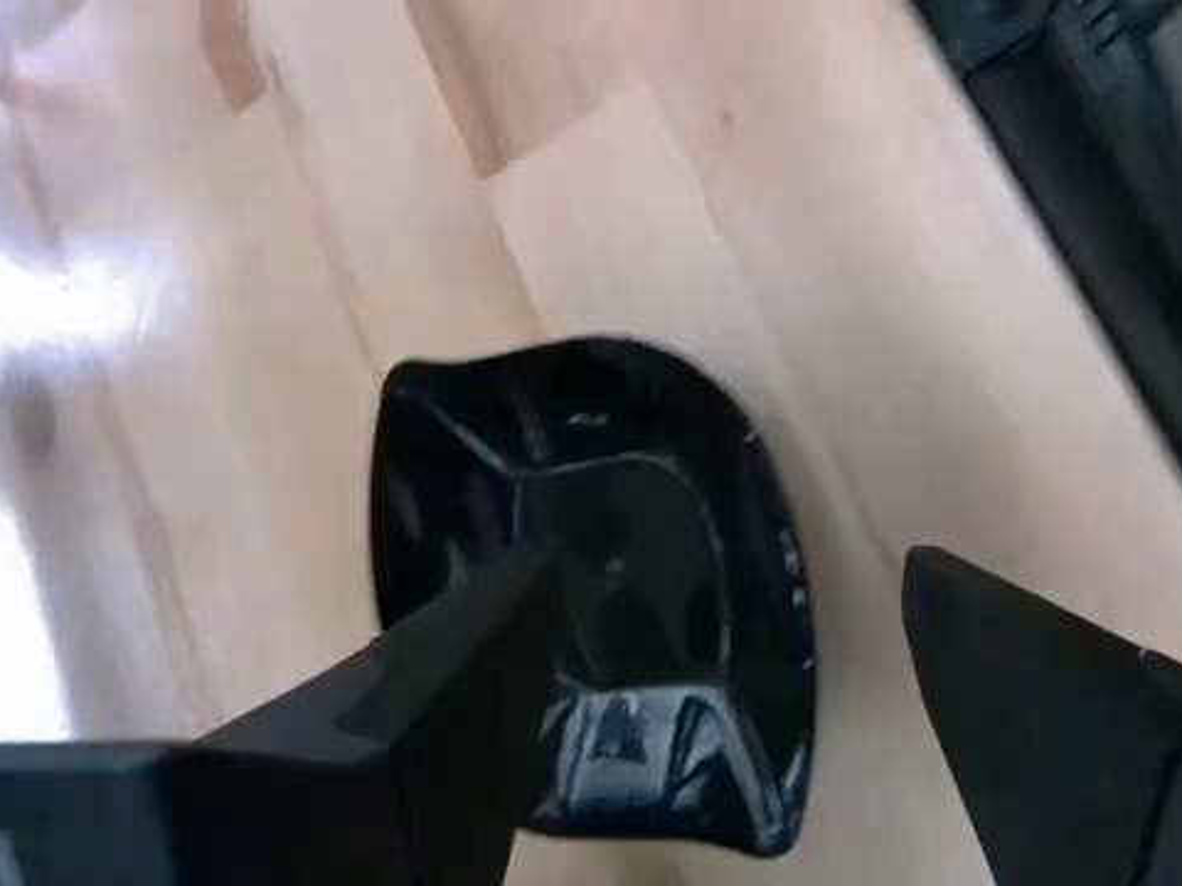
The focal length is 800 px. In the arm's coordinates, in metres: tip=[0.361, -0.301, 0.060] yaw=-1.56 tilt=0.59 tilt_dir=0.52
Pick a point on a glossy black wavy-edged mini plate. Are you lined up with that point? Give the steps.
Glossy black wavy-edged mini plate: pixel (570, 441)
Where the gripper would land: (788, 586)
Offset right in the picture ~ -0.042 m
Offset up in the picture ~ 0.027 m
Picture right, in the arm's axes = (cos(yaw), sin(yaw)) = (cos(-1.56), sin(-1.56)) = (0.011, -1.000)
Picture up, in the arm's axes = (-sin(yaw), cos(yaw)) = (1.000, 0.011)
Move = offset right * picture right + offset up * picture up = -0.042 * (0.011, -1.000) + 0.027 * (1.000, 0.011) = (0.027, 0.042) m
Goal = tip + move = (0.361, -0.301) + (0.027, 0.042) = (0.388, -0.259) m
Distance to move = sqrt(0.027**2 + 0.042**2) = 0.050 m
Lined up (within 0.02 m)? 0.050 >= 0.02, so no
